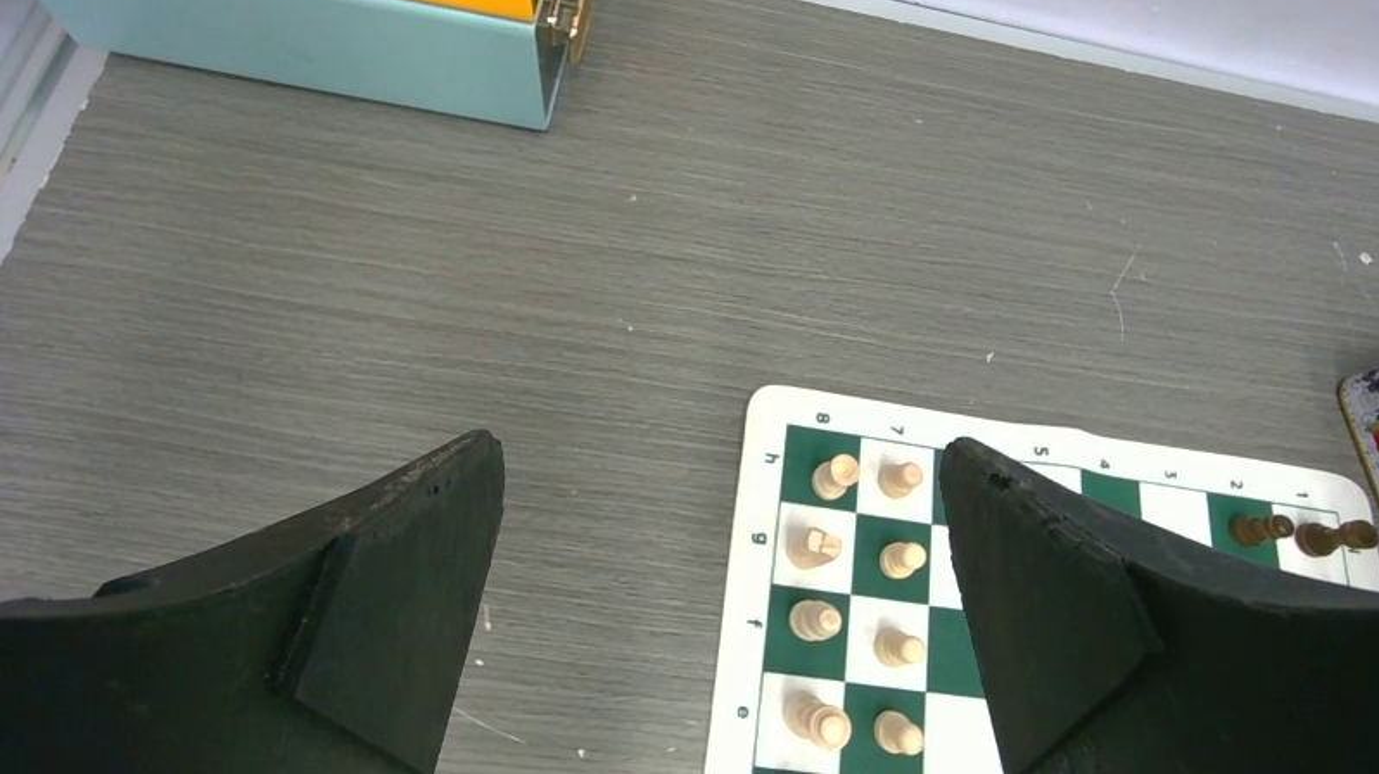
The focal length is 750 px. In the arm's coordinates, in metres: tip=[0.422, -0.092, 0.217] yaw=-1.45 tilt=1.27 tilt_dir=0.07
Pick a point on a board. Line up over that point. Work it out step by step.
Board: pixel (1177, 488)
Spot straight below the gripper: (656, 575)
Offset right in the image: about 0.261 m
Offset up in the image: about 0.045 m
Image right, in the arm's axes = (cos(yaw), sin(yaw)) = (cos(-1.45), sin(-1.45)) = (0.121, -0.993)
Image up, in the arm's axes = (-sin(yaw), cos(yaw)) = (0.993, 0.121)
Move = offset right * image right + offset up * image up = 0.261 * (0.121, -0.993) + 0.045 * (0.993, 0.121) = (0.076, -0.254) m
Target = tip + move = (0.422, -0.092) + (0.076, -0.254) = (0.498, -0.346) m
Distance to move = sqrt(0.076^2 + (-0.254)^2) = 0.265 m
Already lined up (within 0.02 m)? 0.265 >= 0.02, so no
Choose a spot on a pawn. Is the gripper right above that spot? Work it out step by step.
Pawn: pixel (897, 731)
Spot straight below the gripper: (656, 575)
Offset right in the image: about 0.101 m
Offset up in the image: about -0.064 m
Image right, in the arm's axes = (cos(yaw), sin(yaw)) = (cos(-1.45), sin(-1.45)) = (0.121, -0.993)
Image up, in the arm's axes = (-sin(yaw), cos(yaw)) = (0.993, 0.121)
Move = offset right * image right + offset up * image up = 0.101 * (0.121, -0.993) + (-0.064) * (0.993, 0.121) = (-0.051, -0.108) m
Target = tip + move = (0.422, -0.092) + (-0.051, -0.108) = (0.371, -0.200) m
Distance to move = sqrt((-0.051)^2 + (-0.108)^2) = 0.119 m
Lined up (within 0.02 m)? 0.119 >= 0.02, so no
